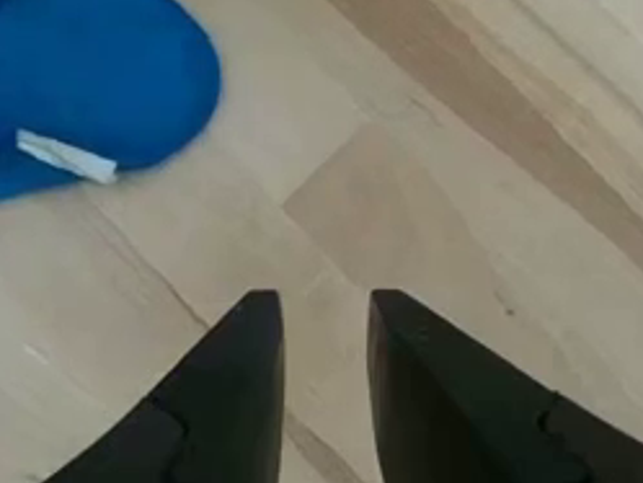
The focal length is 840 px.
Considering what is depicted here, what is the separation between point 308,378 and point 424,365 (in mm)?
217

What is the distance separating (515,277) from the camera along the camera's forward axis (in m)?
0.305

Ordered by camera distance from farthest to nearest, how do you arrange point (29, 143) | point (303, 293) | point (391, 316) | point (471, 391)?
point (303, 293) → point (29, 143) → point (391, 316) → point (471, 391)

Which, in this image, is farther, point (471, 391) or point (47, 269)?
point (47, 269)

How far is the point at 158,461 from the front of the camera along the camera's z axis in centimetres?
6.3

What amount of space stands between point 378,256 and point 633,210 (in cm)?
9.5

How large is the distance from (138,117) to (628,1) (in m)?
0.186

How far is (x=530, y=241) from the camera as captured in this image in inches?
12.07

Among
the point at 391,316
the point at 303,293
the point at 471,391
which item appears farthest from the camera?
the point at 303,293

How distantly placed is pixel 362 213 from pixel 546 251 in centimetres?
6.8

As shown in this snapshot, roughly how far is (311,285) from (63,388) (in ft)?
0.305

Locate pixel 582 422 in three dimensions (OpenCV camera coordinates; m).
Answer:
(0.021, 0.014, 0.070)

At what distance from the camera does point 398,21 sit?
30.3 cm

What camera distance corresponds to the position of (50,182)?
283mm

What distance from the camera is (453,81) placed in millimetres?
305

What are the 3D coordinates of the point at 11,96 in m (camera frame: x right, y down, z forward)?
(-0.109, -0.051, 0.282)

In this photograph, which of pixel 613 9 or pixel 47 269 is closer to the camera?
pixel 47 269

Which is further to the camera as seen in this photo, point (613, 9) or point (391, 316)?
point (613, 9)

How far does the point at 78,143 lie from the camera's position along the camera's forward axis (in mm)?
284

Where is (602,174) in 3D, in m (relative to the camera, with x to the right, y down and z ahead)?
(0.102, -0.025, 0.310)

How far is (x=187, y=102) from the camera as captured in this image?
0.291 m

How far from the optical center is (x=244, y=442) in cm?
6.7

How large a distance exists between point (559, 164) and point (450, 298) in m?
0.063
